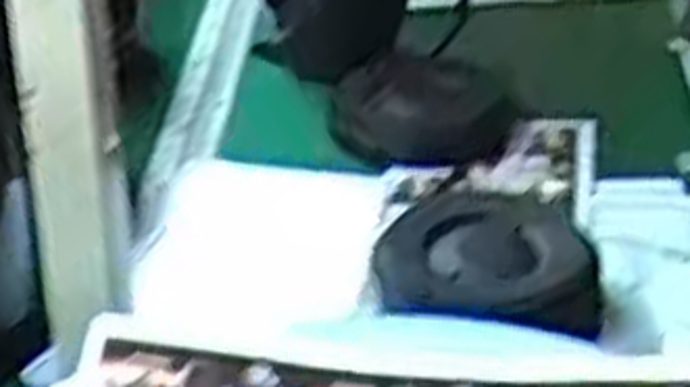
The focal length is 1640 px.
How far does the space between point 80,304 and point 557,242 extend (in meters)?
0.31

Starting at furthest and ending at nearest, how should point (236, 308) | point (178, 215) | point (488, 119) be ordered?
point (488, 119) → point (178, 215) → point (236, 308)

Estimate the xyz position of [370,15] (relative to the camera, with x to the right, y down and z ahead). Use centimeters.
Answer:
(1.8, -12.9, 118.6)

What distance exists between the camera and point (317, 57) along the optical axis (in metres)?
1.18

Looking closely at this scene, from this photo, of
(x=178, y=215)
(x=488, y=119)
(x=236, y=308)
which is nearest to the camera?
(x=236, y=308)

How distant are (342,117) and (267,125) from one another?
0.177 ft

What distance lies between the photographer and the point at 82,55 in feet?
2.23

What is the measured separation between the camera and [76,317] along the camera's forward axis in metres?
0.72

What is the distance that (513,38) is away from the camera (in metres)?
1.29

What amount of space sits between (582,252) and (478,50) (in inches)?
16.95

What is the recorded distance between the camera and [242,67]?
1191mm

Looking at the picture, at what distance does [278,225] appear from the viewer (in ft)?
3.34

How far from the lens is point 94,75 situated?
688 millimetres

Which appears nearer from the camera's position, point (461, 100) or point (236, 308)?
point (236, 308)

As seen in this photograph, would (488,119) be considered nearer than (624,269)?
No

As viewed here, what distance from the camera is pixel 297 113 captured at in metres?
1.14

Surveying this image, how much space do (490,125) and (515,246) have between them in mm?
226

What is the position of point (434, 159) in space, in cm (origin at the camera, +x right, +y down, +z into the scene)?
(6.0, -2.3, 110.6)

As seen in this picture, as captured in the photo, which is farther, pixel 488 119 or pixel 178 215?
pixel 488 119

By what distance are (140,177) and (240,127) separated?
99 mm

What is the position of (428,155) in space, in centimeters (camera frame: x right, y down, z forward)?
(5.6, -2.6, 111.4)

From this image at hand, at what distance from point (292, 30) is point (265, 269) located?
0.28m

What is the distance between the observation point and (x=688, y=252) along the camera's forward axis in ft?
3.20
